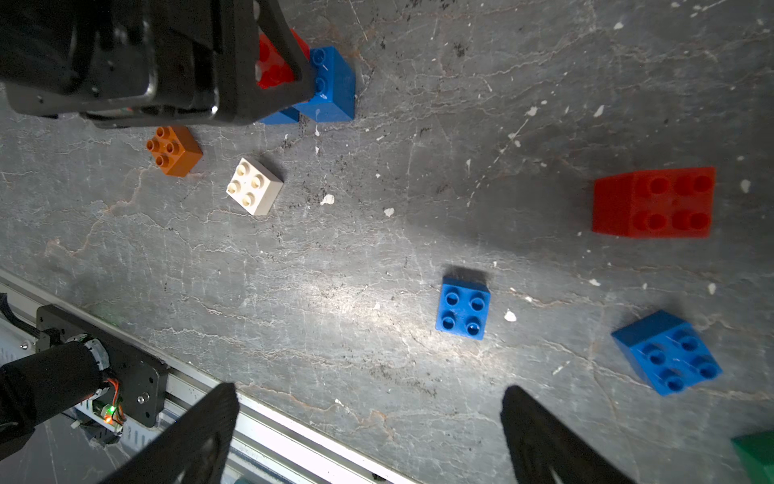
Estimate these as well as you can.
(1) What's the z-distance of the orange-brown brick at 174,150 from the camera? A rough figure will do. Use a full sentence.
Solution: The orange-brown brick at 174,150 has a depth from the camera of 23 cm.
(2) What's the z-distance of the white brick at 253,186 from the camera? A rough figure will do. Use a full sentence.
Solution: The white brick at 253,186 has a depth from the camera of 21 cm.
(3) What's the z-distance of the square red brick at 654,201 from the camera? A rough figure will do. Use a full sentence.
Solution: The square red brick at 654,201 has a depth from the camera of 13 cm.
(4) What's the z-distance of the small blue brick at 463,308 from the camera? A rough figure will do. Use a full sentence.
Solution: The small blue brick at 463,308 has a depth from the camera of 18 cm.
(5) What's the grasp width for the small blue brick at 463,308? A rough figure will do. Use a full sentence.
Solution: The physical width of the small blue brick at 463,308 comes out to 3 cm.
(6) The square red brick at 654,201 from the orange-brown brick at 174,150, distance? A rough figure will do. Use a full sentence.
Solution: A string stretched from the square red brick at 654,201 to the orange-brown brick at 174,150 would measure 33 cm.
